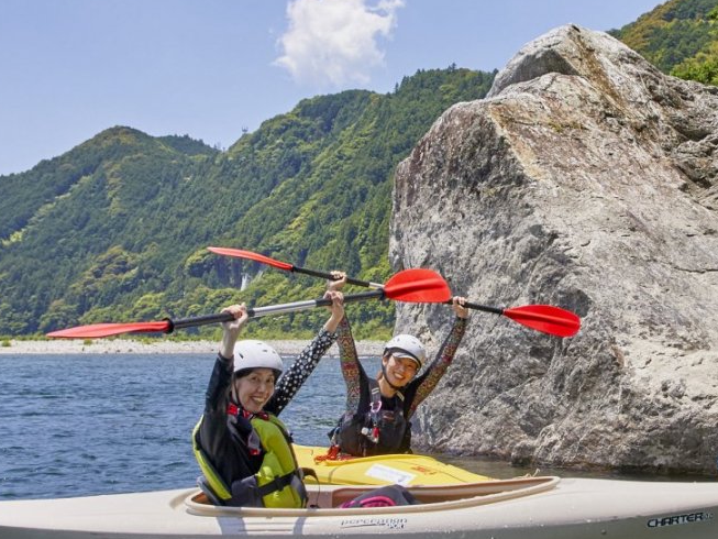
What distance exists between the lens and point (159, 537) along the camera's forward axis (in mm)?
5876

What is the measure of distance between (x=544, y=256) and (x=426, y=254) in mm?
1502

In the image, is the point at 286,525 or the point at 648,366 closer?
the point at 286,525

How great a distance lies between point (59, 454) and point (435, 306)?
5.06 metres

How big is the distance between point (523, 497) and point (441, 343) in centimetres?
276

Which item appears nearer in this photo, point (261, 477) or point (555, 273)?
point (261, 477)

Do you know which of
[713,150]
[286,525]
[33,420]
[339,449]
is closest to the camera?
[286,525]

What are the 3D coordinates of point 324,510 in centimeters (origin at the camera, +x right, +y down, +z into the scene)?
(-14, 116, 575)

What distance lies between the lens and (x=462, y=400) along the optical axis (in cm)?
925

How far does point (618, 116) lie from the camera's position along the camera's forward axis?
10.1 meters

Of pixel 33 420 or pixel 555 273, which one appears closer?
pixel 555 273

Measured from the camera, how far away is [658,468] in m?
7.72

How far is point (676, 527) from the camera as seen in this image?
212 inches

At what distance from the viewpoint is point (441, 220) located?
9.62m

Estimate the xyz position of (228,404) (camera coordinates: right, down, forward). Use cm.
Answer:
(-61, 65, 586)

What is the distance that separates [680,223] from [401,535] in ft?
14.9

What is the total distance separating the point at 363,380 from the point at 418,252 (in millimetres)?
2897

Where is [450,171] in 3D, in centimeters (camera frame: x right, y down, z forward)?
(78, -83, 965)

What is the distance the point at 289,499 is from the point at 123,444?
26.4 ft

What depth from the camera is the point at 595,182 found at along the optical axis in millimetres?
9022

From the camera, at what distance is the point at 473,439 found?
9.10 meters

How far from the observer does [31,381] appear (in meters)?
33.0

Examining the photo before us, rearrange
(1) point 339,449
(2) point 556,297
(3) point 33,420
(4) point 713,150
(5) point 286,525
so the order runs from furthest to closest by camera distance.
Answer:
(3) point 33,420 → (4) point 713,150 → (2) point 556,297 → (1) point 339,449 → (5) point 286,525
